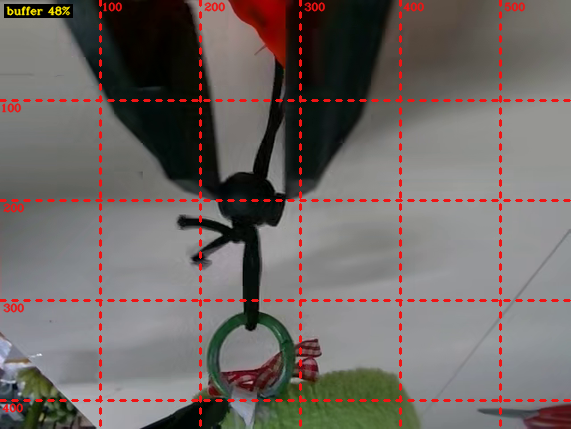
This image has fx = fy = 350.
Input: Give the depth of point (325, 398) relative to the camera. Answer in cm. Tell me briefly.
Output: I'd estimate 11.1cm.
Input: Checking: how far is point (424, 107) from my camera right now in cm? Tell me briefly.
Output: Around 13.8cm.
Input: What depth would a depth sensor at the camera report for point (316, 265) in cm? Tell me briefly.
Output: Approximately 20.3cm.
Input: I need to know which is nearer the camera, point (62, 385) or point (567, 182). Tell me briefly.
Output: Pretty sure it's point (567, 182).
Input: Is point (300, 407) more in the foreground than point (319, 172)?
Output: No.
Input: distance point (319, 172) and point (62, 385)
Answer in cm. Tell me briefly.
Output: Somewhere around 32.8cm.
